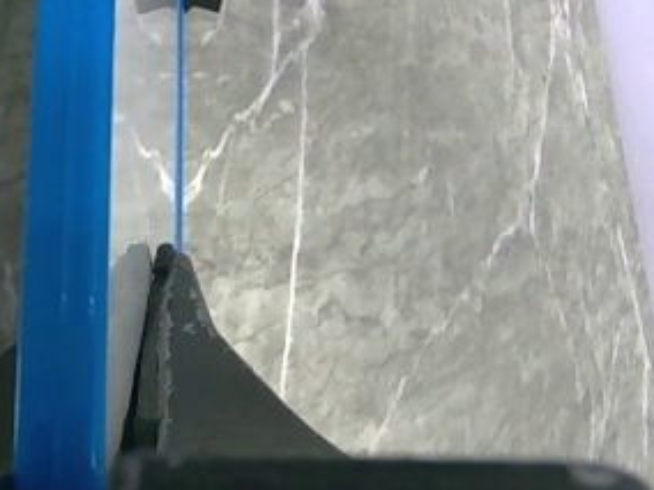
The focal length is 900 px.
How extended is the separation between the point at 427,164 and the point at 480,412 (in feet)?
0.413

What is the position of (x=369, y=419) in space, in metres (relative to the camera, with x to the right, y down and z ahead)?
(0.016, 0.073, 0.393)

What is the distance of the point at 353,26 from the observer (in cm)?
42.0

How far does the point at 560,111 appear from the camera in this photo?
609 mm

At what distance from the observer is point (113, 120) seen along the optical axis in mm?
66

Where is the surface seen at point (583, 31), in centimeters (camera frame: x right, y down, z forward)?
(18.0, -15.3, 66.6)

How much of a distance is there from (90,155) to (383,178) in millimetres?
363

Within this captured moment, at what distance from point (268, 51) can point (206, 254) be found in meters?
0.095

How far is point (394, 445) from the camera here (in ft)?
1.335

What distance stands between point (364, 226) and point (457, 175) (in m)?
0.095

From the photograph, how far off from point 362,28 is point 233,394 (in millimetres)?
356

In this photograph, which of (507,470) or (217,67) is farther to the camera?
(217,67)

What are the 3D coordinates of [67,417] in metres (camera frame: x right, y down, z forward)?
(-0.017, 0.012, 0.059)

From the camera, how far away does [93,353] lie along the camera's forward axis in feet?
0.202

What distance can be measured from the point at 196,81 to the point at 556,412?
1.034 feet

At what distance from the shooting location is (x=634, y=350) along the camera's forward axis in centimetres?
65.6

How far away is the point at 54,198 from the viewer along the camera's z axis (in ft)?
0.209

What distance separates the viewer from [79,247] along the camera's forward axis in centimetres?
6.3

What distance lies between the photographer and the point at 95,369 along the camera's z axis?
61 millimetres
